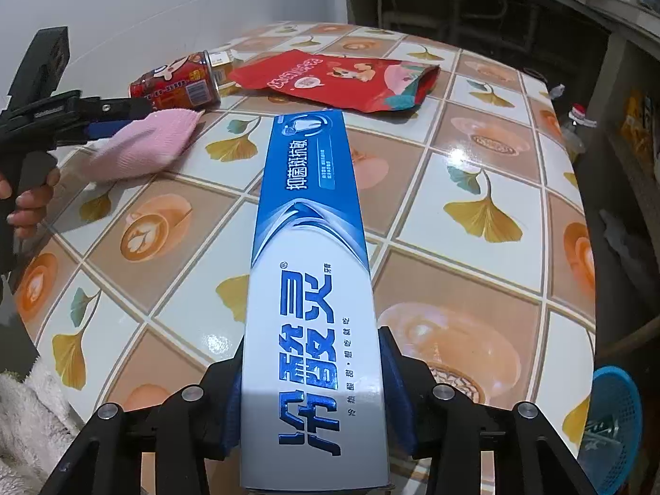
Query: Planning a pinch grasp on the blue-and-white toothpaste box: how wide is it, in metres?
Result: 0.046 m.
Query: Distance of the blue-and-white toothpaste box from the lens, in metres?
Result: 0.081 m.
